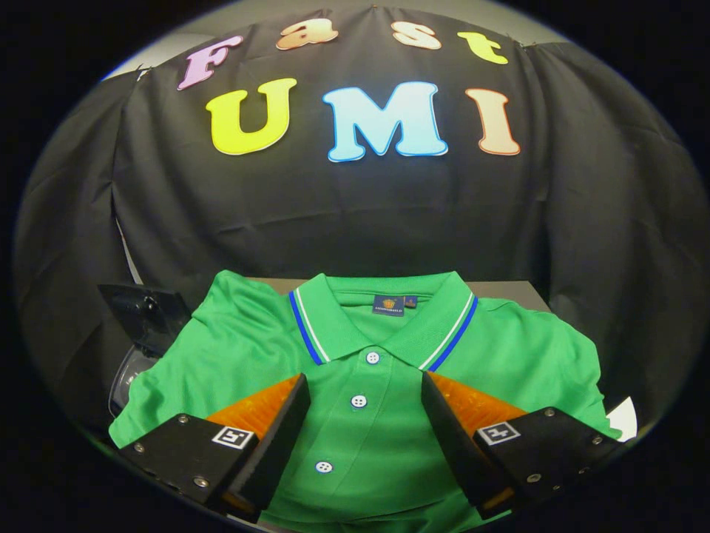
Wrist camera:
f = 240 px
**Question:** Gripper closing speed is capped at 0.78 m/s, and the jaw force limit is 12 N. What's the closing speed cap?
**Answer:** 0.78 m/s

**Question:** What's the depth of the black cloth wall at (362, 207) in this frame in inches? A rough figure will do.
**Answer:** 29 in

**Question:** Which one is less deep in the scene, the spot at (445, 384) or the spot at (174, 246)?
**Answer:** the spot at (445, 384)

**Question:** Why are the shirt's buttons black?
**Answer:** They aren't black; the shirt's buttons are white.

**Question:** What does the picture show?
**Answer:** A two-jawed gripper is held over a green collared shirt laid out in front of a black curtain with colourful letters on it.

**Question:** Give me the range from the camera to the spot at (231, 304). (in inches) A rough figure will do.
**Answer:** 9 in

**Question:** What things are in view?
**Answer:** Polo shirt, gripper jaws, colourful letters, black curtain

